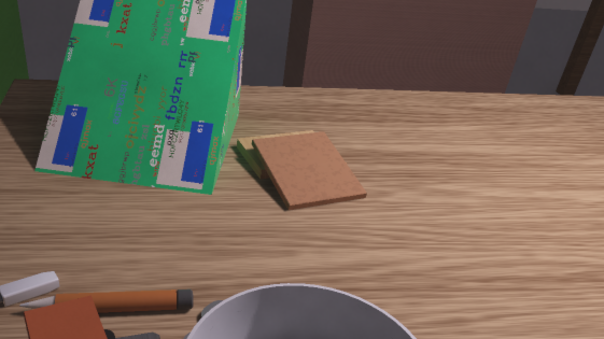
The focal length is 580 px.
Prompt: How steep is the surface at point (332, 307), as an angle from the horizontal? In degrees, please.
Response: Roughly 87 deg.

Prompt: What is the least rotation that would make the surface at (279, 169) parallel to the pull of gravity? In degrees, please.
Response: Roughly 79 deg.

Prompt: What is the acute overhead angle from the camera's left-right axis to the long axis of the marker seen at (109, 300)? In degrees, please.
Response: Roughly 12 deg.

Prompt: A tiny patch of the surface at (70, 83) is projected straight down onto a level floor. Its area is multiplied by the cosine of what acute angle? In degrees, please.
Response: Roughly 39 deg.

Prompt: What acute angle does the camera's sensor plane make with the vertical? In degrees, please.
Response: Roughly 29 deg.

